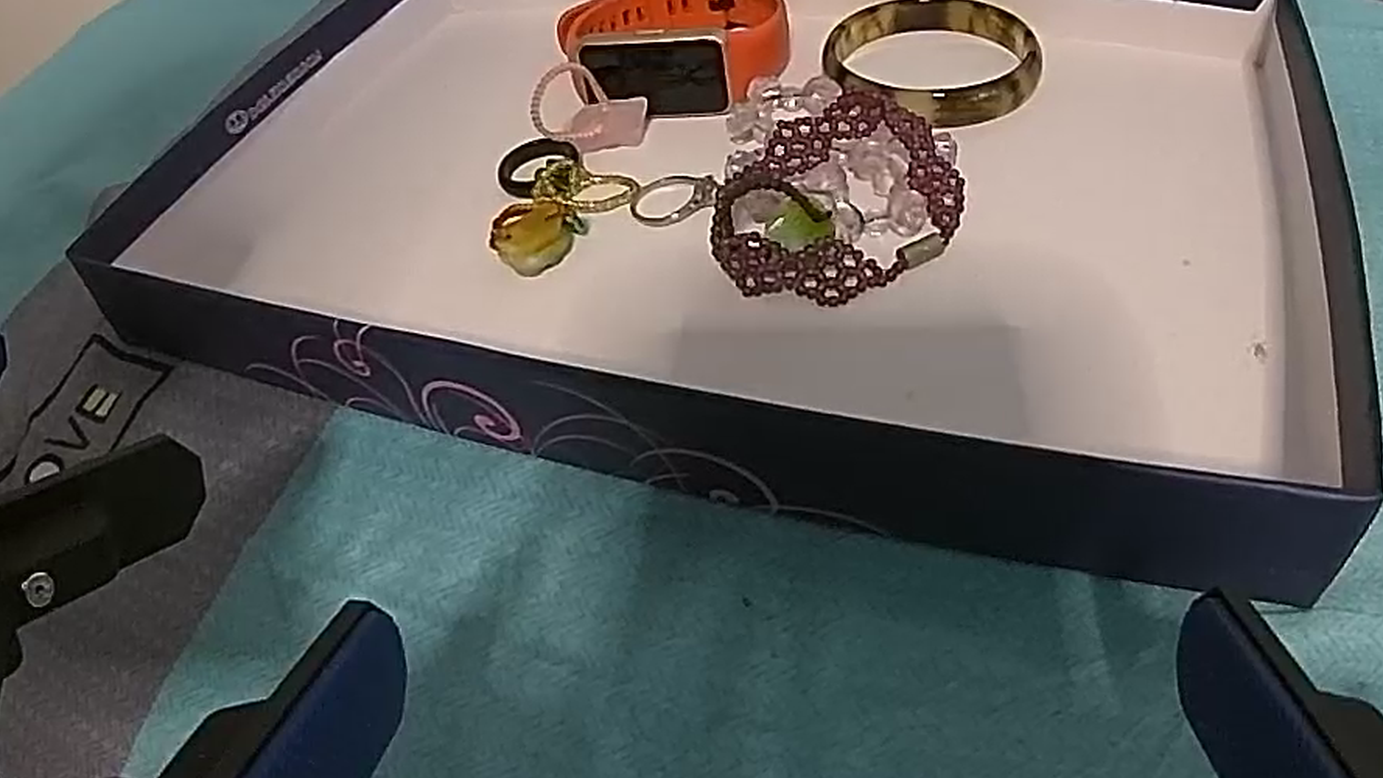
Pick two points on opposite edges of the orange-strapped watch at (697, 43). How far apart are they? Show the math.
True span ≈ 6.1 cm
Edges: (567, 57), (787, 34)
Span in the image = √((787 - 567)² + (57 - 34)²) = 221 px
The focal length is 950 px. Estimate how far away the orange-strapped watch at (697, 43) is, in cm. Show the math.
Distance from the camera = focal length · true span / span in the image = 950 · 6.1 / 221 = 26.2 cm
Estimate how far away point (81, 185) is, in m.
0.291
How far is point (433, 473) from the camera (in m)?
0.179
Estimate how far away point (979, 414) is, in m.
0.175
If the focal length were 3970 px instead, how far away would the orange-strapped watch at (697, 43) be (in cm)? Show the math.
Distance from the camera = focal length · true span / span in the image = 3970 · 6.1 / 221 = 109.6 cm
